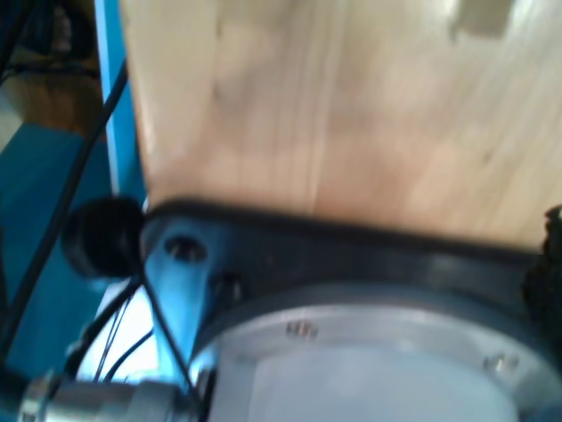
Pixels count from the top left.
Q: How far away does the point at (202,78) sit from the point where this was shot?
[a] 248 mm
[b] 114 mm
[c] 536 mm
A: b
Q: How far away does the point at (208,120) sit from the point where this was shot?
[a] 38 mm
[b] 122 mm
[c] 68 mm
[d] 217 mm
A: b
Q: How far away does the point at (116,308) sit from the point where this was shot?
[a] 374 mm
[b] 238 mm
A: b
